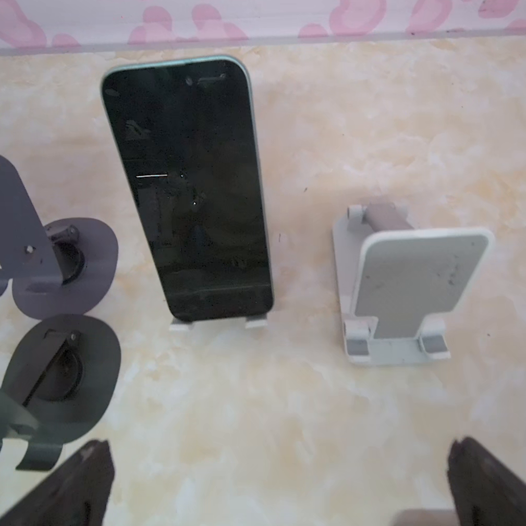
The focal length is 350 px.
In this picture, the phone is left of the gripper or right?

Left.

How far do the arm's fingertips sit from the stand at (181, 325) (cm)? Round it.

16 cm.

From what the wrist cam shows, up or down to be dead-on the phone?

Up.

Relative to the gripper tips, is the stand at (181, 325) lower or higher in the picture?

Higher.

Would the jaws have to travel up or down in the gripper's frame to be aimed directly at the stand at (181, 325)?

Down.

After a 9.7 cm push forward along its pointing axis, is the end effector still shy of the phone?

Yes.

